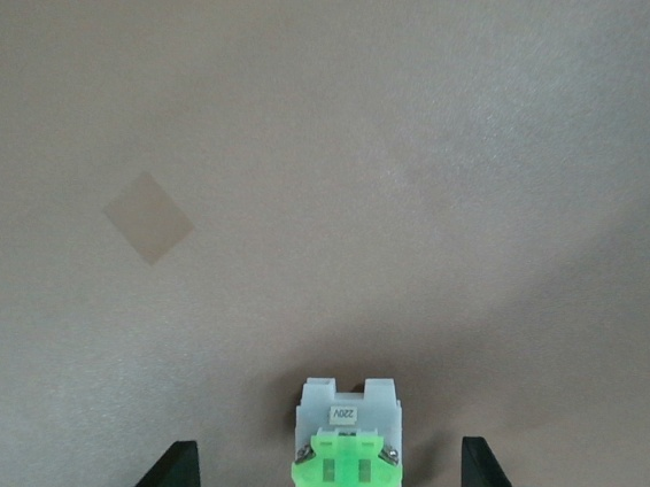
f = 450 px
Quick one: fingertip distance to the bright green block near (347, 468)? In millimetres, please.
19

